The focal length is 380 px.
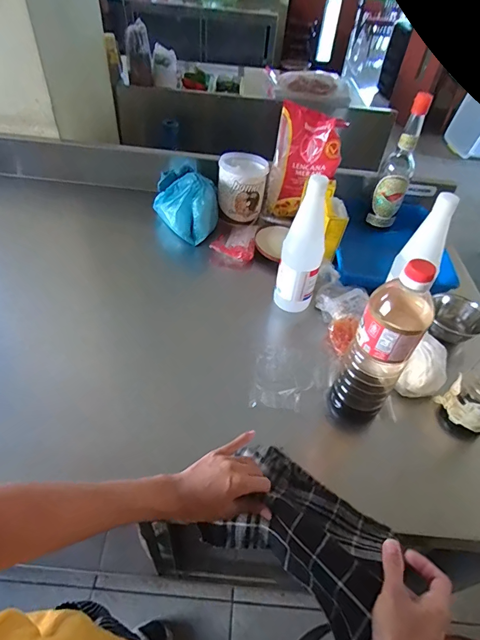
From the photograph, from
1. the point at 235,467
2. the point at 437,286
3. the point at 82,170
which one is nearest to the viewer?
the point at 235,467

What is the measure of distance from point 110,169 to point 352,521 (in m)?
1.216

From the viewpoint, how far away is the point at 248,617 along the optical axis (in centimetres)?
105.9

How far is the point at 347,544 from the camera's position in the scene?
1.452 feet

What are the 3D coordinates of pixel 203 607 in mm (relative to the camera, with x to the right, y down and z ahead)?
(-99, 785, 1051)

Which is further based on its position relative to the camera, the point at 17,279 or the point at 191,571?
the point at 191,571

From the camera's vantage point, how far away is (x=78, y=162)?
3.899ft

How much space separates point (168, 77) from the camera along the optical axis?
3.989 ft

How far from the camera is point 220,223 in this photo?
886 mm

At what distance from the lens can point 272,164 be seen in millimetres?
903

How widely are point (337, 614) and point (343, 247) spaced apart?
79.2 cm

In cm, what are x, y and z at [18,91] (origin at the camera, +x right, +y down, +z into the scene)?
(-50.0, -51.5, 86.6)

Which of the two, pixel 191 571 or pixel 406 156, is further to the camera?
pixel 191 571

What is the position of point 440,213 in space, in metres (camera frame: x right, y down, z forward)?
(0.298, -0.159, 0.572)

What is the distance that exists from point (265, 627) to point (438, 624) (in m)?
0.886

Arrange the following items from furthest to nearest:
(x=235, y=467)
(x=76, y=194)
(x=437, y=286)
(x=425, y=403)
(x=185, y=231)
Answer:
(x=76, y=194)
(x=185, y=231)
(x=437, y=286)
(x=425, y=403)
(x=235, y=467)

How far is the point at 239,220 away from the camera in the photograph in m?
0.878

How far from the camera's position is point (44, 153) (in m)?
1.108

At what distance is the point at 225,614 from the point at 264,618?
0.348 feet

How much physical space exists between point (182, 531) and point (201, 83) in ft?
4.740

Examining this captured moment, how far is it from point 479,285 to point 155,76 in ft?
6.683

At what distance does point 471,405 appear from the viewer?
53.8 cm
